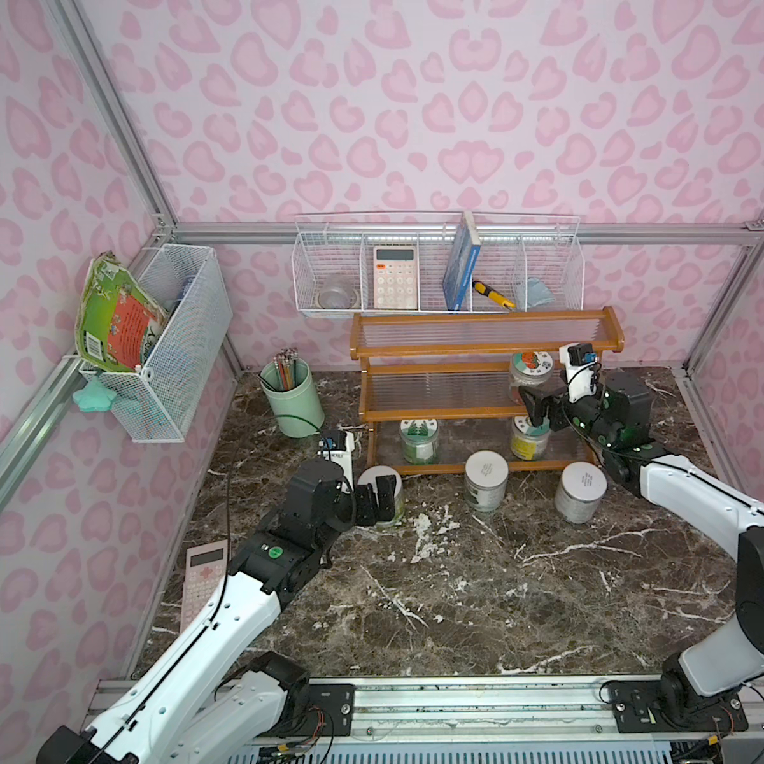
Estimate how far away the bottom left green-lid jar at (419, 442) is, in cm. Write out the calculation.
Edges: (419, 418), (419, 466)
Actual size ≈ 10.6 cm
Size in the image = 466 - 418 = 48 px
Focal length ≈ 480 px
Distance = focal length * actual size / size in the image = 480 * 10.6 / 48 = 106.0 cm
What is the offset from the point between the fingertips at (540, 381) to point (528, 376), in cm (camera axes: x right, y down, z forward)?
-2.1, -1.0, 1.5
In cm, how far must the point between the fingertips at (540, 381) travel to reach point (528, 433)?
14.0
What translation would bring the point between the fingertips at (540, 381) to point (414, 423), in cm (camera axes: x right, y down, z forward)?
-23.9, 8.0, 11.3
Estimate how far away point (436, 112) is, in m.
0.83
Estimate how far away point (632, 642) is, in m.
0.81
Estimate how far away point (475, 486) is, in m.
0.91
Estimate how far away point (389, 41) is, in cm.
75.4
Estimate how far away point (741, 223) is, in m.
0.97
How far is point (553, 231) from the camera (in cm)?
95.9
